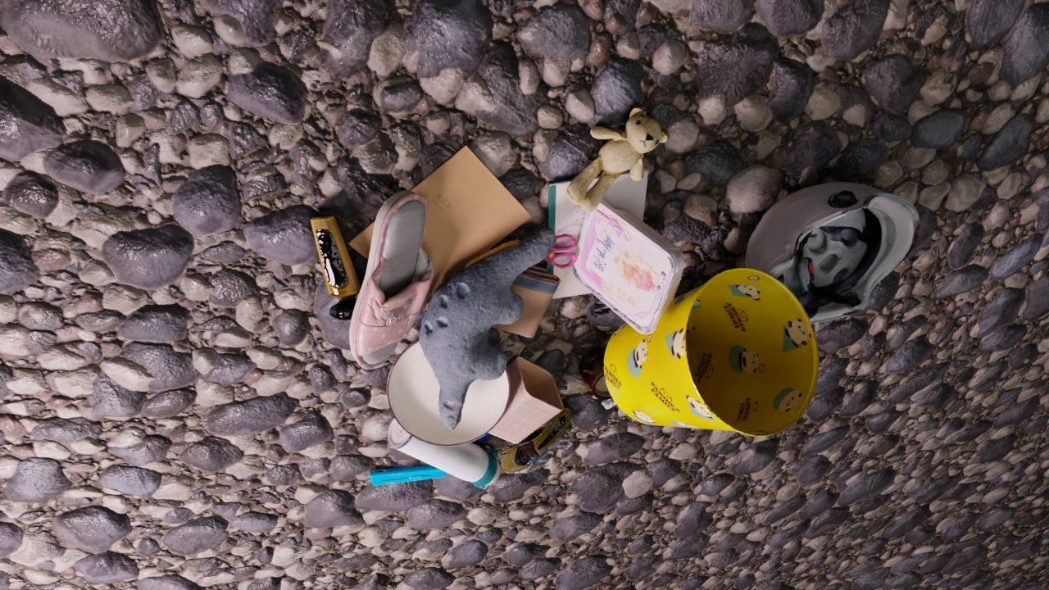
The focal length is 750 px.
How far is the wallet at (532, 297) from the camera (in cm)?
113.7
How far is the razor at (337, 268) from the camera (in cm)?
101.0
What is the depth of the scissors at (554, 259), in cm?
109.3
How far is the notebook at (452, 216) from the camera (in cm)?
104.1
